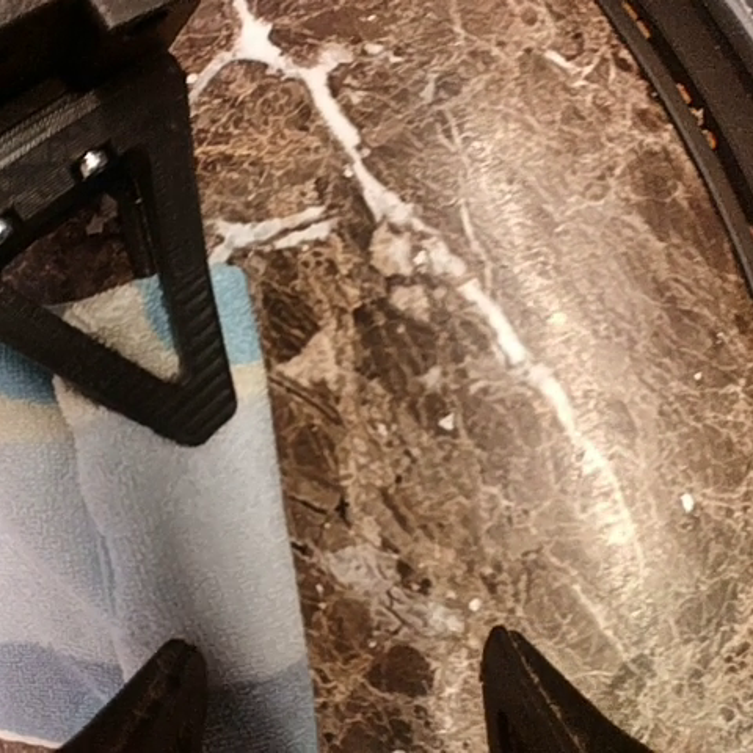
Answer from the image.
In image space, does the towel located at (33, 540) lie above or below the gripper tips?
above
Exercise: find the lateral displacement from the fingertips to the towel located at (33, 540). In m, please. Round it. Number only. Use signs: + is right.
-0.08
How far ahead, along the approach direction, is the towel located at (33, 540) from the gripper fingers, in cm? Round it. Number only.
3
